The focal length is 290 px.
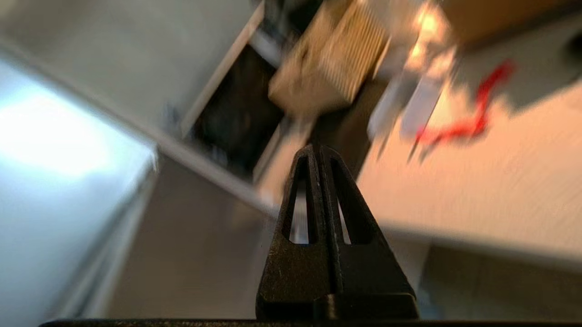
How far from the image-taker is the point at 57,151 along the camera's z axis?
0.499 meters

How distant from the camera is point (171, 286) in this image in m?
0.671

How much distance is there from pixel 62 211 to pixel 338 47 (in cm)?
68.3

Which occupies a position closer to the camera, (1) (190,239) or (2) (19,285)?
(2) (19,285)

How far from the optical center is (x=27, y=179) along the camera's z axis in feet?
1.542

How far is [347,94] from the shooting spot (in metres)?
0.761

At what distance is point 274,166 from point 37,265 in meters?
0.627

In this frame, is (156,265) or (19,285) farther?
(156,265)

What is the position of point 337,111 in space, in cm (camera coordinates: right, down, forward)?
(12.9, -15.3, 84.7)

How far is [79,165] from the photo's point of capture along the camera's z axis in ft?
1.692

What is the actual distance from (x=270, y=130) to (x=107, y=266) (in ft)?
2.024

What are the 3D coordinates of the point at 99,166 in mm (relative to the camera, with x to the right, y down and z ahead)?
(-353, 3, 534)

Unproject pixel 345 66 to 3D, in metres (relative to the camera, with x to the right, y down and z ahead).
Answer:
(0.137, -0.254, 0.752)

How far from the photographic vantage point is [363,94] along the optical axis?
0.796 meters

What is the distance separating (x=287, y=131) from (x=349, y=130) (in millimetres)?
337

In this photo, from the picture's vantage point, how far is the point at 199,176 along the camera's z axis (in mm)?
724

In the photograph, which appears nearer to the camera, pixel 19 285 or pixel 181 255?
pixel 19 285

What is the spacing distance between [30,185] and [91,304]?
0.247m

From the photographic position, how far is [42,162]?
0.485 m

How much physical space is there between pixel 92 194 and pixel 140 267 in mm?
210

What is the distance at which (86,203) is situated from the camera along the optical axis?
0.510 meters
